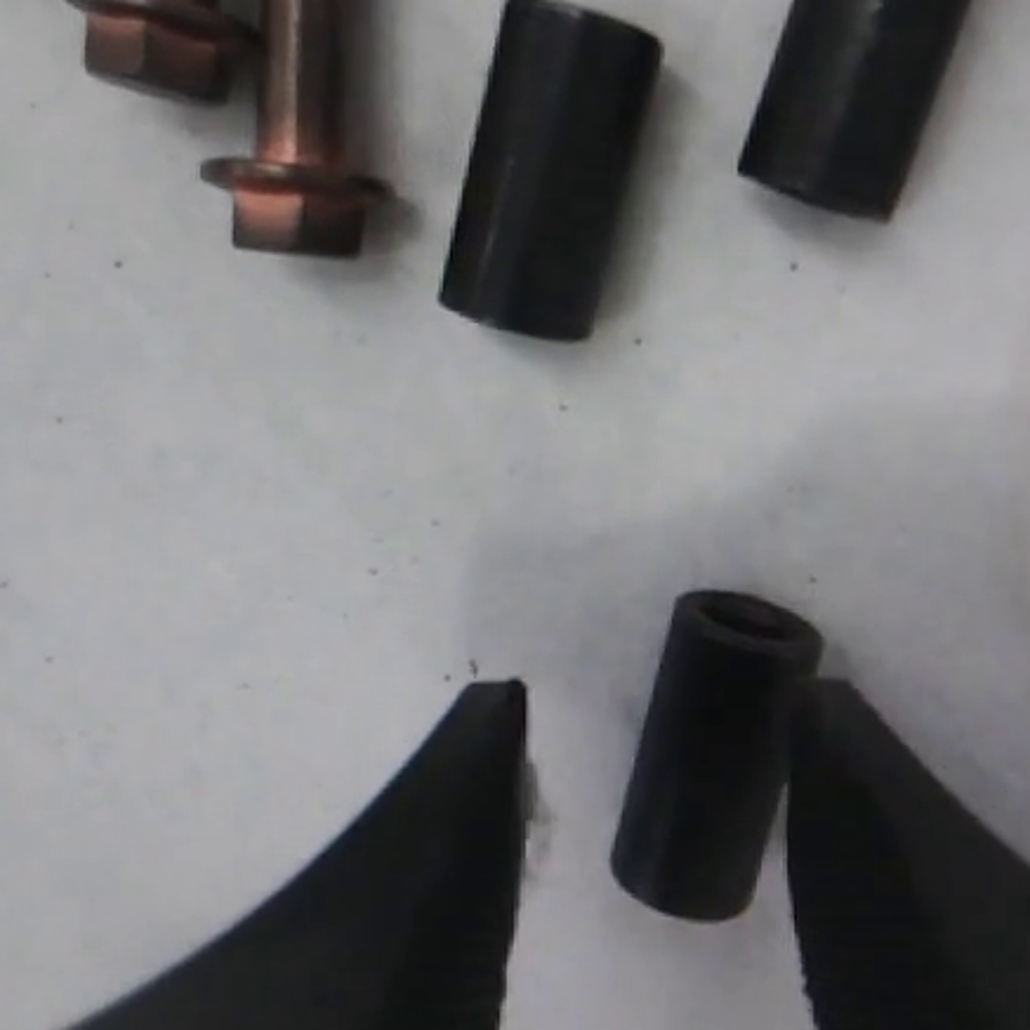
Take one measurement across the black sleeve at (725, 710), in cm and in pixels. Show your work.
Real size: about 3.8 cm
Edge pixels: (670, 915), (757, 597)
Size in pixels = sqrt((757 - 670)^2 + (915 - 597)^2) = 330 px
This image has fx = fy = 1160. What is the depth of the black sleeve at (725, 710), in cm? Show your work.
Depth = focal length * real size / size in pixels = 1160 * 3.8 / 330 = 13.4 cm
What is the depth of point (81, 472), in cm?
15.0
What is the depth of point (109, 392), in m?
0.148
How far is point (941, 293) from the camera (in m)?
0.138
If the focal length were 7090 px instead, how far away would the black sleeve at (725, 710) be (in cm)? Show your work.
Depth = focal length * real size / size in pixels = 7090 * 3.8 / 330 = 81.6 cm
